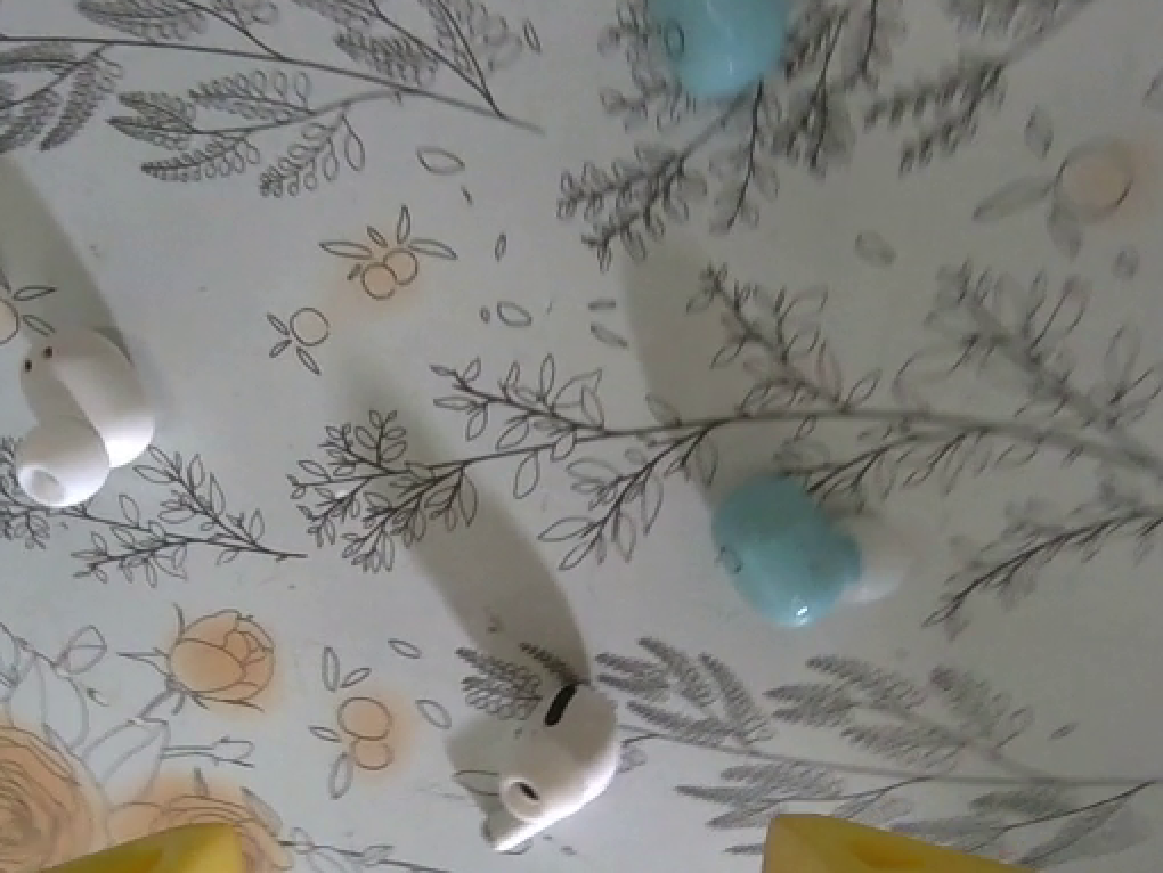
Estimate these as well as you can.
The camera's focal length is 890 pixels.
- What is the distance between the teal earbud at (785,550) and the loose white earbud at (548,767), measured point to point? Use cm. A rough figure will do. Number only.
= 4
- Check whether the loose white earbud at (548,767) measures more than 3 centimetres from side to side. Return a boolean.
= false
